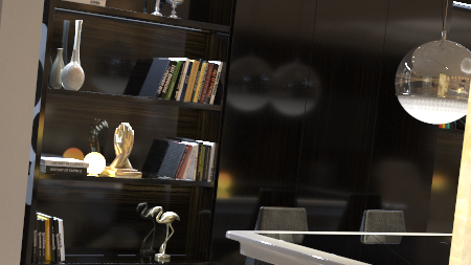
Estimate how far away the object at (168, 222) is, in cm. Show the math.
Edge pixels: (167, 211), (166, 261)
Real size ≈ 30.7 cm
Apparent size = √((167 − 166)² + (261 − 211)²) = 50 px
Focal length ≈ 930 px
Depth = focal length × real size ÷ apparent size = 930 × 30.7 ÷ 50 = 571.0 cm
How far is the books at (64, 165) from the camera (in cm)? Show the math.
Edge pixels: (40, 164), (88, 167)
Real size ≈ 26.3 cm
Apparent size = √((88 − 40)² + (167 − 164)²) = 48 px
Depth = focal length × real size ÷ apparent size = 930 × 26.3 ÷ 48 = 509.6 cm
